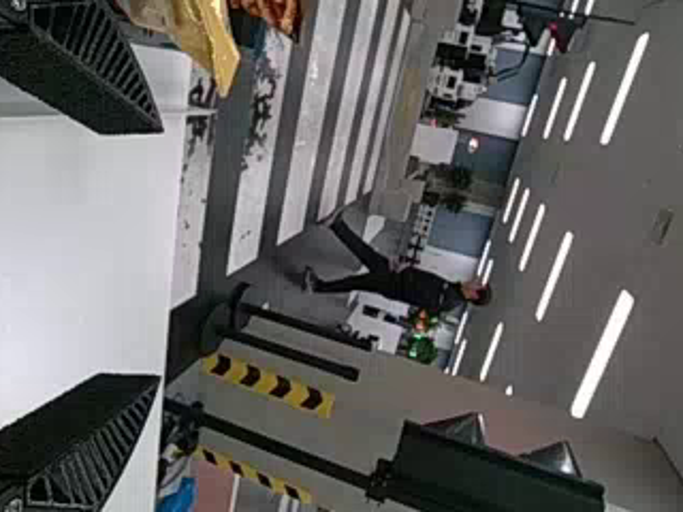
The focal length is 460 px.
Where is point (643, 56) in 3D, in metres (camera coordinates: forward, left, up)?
(5.254, -3.385, 2.246)

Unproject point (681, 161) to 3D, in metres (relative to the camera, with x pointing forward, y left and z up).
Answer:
(3.634, -2.629, 0.737)

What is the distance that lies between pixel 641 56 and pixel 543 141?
4997 mm

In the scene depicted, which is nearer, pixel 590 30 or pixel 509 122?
pixel 590 30

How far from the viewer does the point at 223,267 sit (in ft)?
8.551

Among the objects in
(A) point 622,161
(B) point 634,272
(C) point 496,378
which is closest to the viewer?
(B) point 634,272

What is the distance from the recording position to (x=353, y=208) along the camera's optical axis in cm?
569.3

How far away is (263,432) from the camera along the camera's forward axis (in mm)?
2701

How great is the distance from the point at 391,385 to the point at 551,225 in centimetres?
544.8

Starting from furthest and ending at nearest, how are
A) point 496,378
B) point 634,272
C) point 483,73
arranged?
1. point 483,73
2. point 496,378
3. point 634,272

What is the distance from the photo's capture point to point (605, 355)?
3.947 meters

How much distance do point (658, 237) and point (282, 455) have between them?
11.124ft

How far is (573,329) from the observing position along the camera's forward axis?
4933mm

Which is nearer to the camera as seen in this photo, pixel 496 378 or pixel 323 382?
pixel 323 382

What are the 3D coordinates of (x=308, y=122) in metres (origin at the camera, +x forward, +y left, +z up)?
(3.274, 0.239, 0.947)

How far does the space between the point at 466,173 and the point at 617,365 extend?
38.486ft

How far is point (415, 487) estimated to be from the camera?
1692 mm

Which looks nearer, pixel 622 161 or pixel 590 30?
pixel 622 161

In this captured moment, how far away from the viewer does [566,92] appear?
359.82 inches

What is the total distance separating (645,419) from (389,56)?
417.8 cm

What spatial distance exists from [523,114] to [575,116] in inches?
259.01

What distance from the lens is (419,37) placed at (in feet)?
20.801

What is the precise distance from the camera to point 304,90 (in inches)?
119.78
